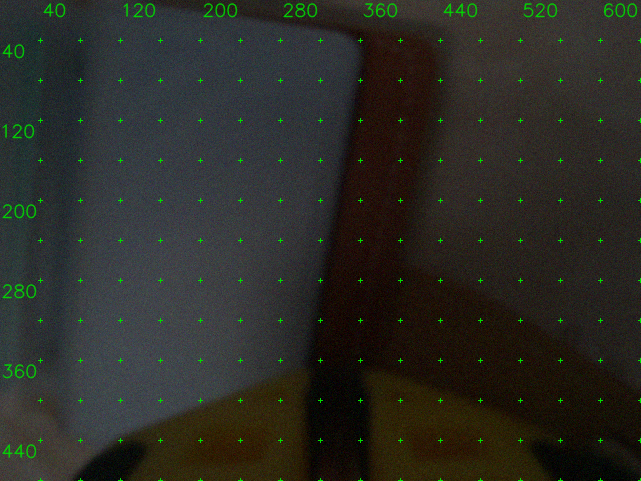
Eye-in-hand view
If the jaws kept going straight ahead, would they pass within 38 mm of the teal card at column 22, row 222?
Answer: No
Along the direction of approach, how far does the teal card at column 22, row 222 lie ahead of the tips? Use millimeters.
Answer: 24 mm
